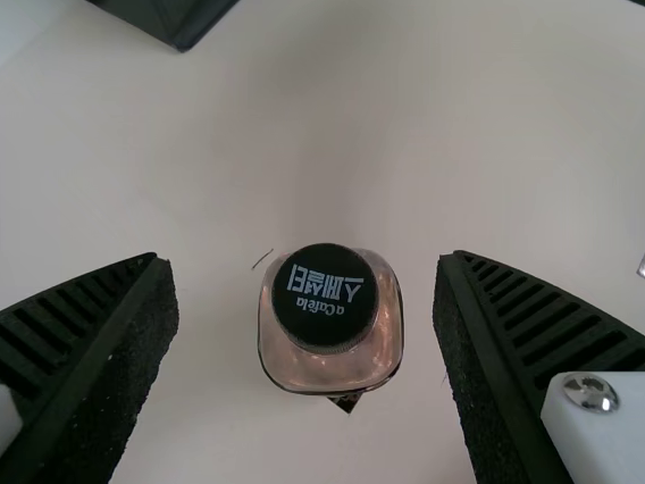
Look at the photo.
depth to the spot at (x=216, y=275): 13.3 in
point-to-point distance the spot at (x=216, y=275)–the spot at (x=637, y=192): 13.4 in
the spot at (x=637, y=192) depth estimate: 13.6 in
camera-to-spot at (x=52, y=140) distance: 15.0 in
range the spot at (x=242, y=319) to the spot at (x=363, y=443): 4.7 in
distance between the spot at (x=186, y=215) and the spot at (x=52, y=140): 5.6 in
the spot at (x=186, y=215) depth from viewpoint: 13.9 in
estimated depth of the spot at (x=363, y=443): 11.7 in
